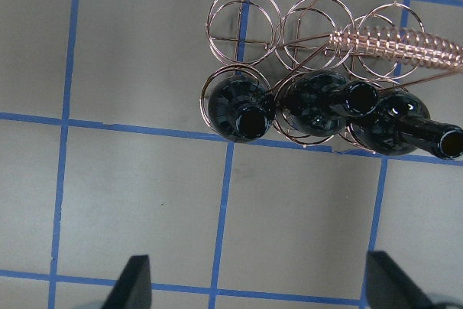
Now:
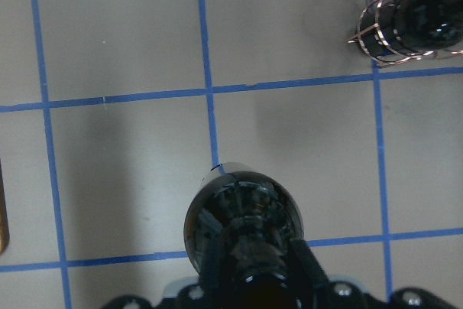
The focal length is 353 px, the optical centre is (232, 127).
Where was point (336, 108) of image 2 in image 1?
[187, 161]
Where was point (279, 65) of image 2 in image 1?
[138, 110]
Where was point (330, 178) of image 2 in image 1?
[170, 227]
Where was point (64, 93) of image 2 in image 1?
out of view
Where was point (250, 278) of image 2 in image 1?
out of view
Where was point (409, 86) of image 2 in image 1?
[260, 154]
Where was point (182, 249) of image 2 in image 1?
[14, 269]
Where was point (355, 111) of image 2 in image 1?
[205, 168]
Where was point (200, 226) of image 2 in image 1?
moved
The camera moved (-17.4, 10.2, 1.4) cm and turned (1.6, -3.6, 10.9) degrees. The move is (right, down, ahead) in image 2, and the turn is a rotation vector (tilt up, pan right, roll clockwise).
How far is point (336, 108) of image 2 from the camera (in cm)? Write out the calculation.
In image 1: (187, 161)
Lens distortion: small
Without the rotation = (187, 161) rotated by (-1.6, 3.6, -10.9) degrees = (217, 177)
Parallax in x = 217 − 336 = -119 px
Pixels from centre = 217 − 232 = -15 px
Depth = (focal length × move right − pixels from centre × move ahead) / parallax = (353 × (-17.4) − (-15) × 1.4) / (-119) = (-6142.2 − (-21)) / (-119) = -6121.2 / (-119) = 51.4 cm
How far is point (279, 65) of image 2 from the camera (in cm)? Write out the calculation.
In image 1: (138, 110)
Lens distortion: small
Without the rotation = (138, 110) rotated by (-1.6, 3.6, -10.9) degrees = (161, 136)
Parallax in x = 161 − 279 = -118 px
Pixels from centre = 161 − 232 = -71 px
Depth = (focal length × move right − pixels from centre × move ahead) / parallax = (353 × (-17.4) − (-71) × 1.4) / (-118) = (-6142.2 − (-99.4)) / (-118) = -6042.8 / (-118) = 51.2 cm
